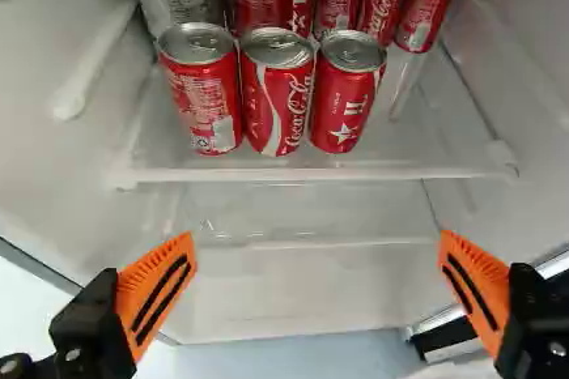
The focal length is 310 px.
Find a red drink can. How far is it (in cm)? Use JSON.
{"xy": [276, 58], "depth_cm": 23.3}
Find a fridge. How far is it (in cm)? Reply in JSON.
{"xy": [561, 105], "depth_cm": 27.4}
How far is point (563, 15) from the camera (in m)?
0.268
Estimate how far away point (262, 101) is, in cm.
25.1
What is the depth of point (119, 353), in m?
0.114
